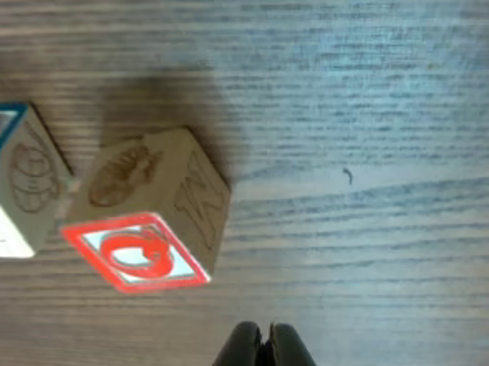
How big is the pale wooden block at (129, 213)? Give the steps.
Actual size: about 4.4 cm
Endpoints: (66, 221), (228, 201)
Apparent size = sqrt((228 - 66)^2 + (221 - 201)^2) = 163 px
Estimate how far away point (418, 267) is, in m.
0.174
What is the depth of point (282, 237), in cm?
17.3
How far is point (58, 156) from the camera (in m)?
0.157
